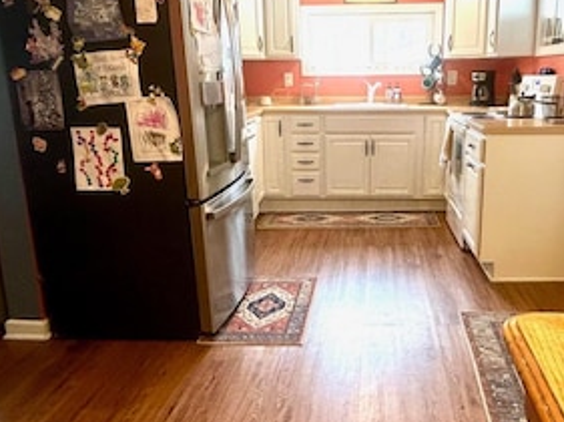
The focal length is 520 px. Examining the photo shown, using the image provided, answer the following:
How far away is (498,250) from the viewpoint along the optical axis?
9.62 feet

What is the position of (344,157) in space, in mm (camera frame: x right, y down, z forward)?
(550, -452, 4340)

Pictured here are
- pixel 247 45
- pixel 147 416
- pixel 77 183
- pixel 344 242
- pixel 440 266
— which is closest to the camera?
pixel 147 416

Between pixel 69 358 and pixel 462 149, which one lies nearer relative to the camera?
pixel 69 358

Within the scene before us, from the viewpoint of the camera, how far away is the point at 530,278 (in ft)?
9.69

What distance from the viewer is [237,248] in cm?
281

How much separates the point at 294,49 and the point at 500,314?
9.66ft

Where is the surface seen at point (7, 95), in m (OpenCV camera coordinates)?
(-1.14, -0.49, 2.36)

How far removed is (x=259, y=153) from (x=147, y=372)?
230 cm

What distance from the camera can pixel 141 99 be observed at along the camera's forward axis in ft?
7.39

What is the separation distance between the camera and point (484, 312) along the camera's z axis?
2.61 meters

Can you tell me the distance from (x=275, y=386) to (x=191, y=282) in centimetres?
63

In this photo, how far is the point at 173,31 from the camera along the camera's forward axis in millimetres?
2152

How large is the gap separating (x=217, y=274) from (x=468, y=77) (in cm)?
320

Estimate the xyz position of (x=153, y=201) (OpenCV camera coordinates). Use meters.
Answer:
(-0.54, -0.04, 2.38)

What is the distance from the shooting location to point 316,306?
9.28ft

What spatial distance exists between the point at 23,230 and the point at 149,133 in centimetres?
77

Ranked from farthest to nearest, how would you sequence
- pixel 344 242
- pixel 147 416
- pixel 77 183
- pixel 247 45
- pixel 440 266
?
1. pixel 247 45
2. pixel 344 242
3. pixel 440 266
4. pixel 77 183
5. pixel 147 416

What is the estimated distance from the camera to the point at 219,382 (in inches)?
86.9

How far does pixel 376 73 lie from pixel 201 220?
310cm

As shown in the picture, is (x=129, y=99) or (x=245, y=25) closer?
(x=129, y=99)

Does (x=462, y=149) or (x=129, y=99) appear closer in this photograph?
(x=129, y=99)

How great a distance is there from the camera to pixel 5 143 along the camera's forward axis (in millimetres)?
2419
